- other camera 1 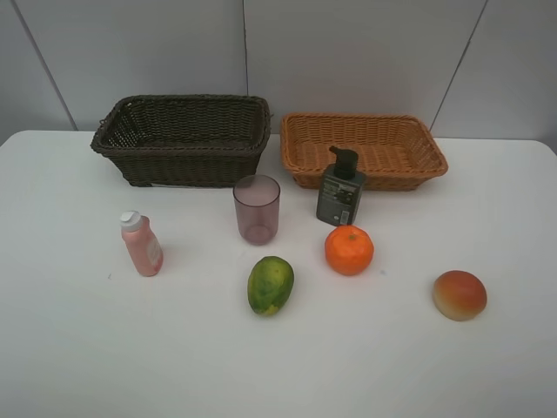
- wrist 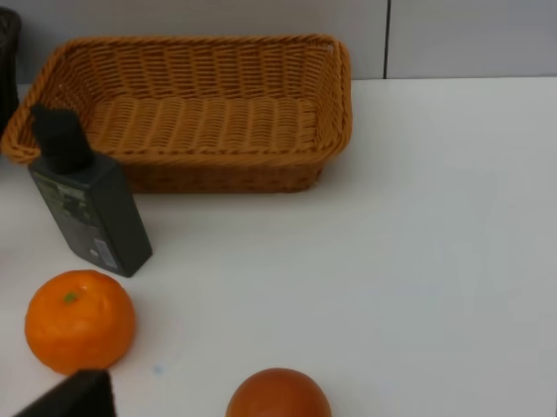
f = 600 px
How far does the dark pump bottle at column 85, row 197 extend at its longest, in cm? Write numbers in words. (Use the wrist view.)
fifteen centimetres
